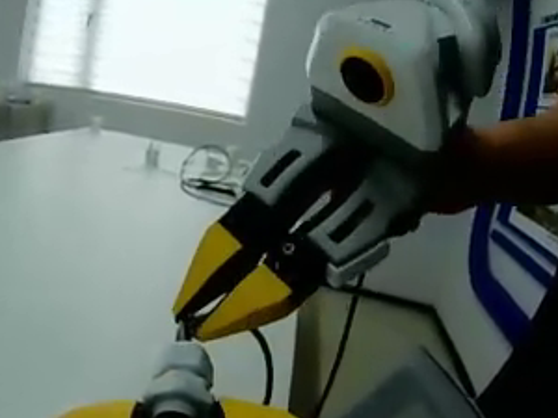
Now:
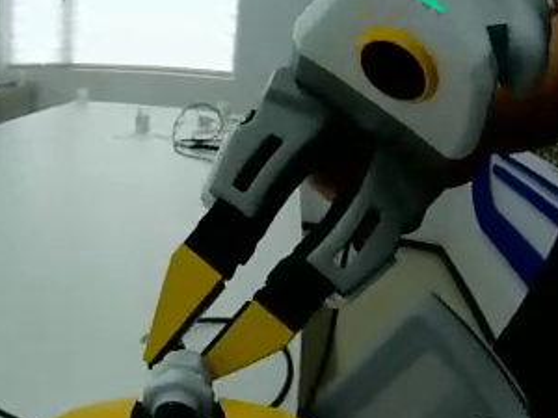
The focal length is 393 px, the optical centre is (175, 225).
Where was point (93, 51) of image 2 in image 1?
[111, 80]
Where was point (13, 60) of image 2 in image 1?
[32, 78]
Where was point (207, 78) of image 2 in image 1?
[219, 121]
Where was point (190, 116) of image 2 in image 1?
[200, 156]
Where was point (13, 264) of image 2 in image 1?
[16, 280]
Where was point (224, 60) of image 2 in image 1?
[237, 104]
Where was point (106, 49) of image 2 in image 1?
[124, 79]
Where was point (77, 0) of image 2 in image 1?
[101, 27]
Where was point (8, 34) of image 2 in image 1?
[30, 51]
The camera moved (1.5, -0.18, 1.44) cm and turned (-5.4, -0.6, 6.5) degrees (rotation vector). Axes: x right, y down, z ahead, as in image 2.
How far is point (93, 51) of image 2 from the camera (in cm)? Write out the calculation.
In image 1: (111, 80)
Lens distortion: too large to triangulate
Depth by eye ≈ 243.3 cm
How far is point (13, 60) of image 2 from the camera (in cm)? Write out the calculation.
In image 1: (32, 78)
Lens distortion: too large to triangulate
Depth by eye ≈ 262.6 cm
